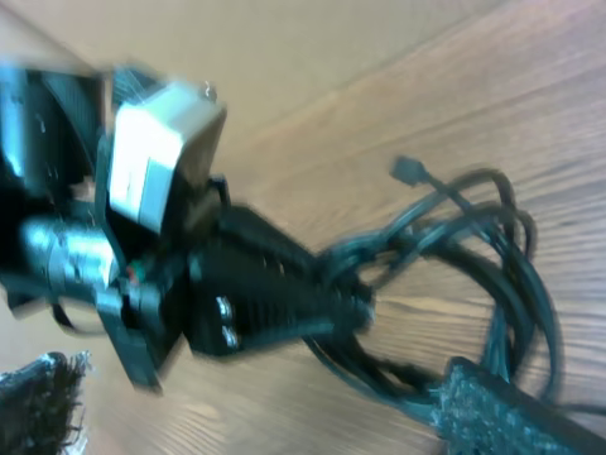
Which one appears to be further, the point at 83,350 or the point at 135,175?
the point at 83,350

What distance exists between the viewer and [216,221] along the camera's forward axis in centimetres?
19.1

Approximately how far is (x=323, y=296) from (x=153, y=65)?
2.533 ft

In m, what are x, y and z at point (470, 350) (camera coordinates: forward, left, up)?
(0.343, -0.133, -0.099)

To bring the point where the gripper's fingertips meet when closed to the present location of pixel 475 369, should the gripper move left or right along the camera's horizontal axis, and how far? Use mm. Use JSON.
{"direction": "right", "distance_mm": 45}

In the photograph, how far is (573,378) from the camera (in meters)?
0.288

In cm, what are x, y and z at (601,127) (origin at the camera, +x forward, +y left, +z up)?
(35.4, -24.0, 8.1)

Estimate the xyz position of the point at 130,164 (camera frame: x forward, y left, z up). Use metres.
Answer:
(0.145, 0.064, 0.023)

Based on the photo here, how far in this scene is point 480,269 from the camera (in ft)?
0.586

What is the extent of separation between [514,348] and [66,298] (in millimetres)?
210

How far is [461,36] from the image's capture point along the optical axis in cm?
53.5

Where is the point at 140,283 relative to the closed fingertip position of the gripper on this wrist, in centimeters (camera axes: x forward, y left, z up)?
(6.5, 5.6, 1.2)

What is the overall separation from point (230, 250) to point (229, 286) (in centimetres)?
1.7

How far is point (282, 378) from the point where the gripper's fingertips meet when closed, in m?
0.411

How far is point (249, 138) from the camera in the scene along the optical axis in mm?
898

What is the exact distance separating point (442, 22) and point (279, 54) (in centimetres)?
25.6

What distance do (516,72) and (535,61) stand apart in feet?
0.060

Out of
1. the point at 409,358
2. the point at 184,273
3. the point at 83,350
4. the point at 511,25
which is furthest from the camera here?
the point at 83,350

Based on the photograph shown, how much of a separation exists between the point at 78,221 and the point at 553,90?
42.0 cm

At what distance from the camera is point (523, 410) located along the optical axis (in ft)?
0.237

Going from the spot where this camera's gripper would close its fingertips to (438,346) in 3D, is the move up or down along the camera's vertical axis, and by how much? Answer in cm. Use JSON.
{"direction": "down", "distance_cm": 6.8}

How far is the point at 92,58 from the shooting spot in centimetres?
82.4

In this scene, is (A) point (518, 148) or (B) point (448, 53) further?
(B) point (448, 53)

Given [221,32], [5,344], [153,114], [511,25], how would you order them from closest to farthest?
[153,114], [511,25], [221,32], [5,344]

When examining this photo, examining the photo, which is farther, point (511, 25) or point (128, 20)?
point (128, 20)

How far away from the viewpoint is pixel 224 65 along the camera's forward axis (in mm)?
737

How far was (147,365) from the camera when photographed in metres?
0.173
